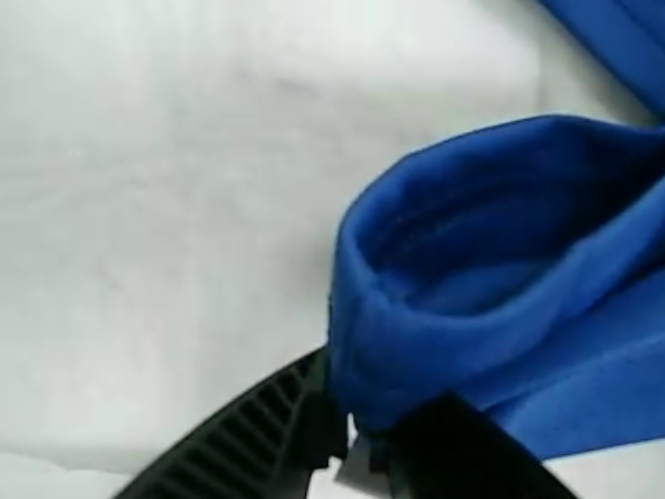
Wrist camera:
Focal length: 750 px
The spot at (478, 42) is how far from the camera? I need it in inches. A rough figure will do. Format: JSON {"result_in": 7}
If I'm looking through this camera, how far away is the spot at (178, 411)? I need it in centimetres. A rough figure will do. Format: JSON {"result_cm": 19}
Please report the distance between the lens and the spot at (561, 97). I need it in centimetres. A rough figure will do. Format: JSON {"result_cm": 17}
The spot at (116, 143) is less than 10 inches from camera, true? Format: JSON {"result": true}
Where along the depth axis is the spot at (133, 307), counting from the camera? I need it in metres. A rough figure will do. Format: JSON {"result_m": 0.19}
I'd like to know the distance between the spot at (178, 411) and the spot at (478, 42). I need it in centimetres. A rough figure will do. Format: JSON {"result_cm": 12}
